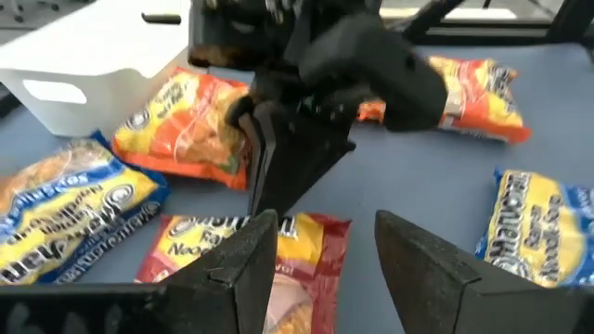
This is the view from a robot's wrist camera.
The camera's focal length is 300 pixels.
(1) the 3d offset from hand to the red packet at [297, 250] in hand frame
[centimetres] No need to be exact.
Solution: 1 cm left, 5 cm down and 5 cm forward
